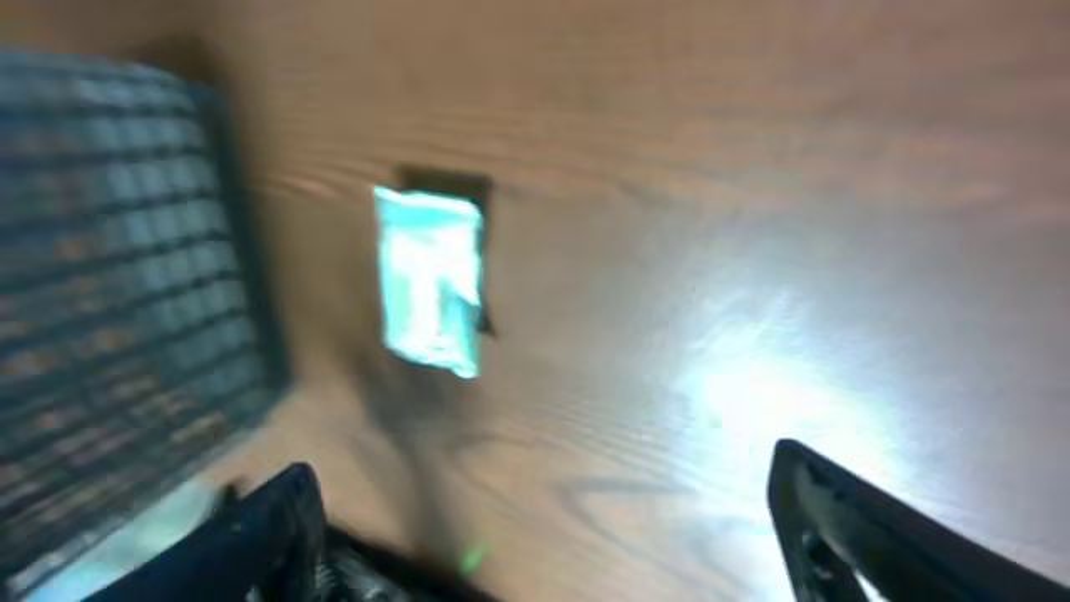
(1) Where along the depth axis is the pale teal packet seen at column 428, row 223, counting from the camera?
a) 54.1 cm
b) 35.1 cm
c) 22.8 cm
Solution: b) 35.1 cm
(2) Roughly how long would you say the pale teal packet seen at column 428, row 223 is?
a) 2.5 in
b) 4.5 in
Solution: b) 4.5 in
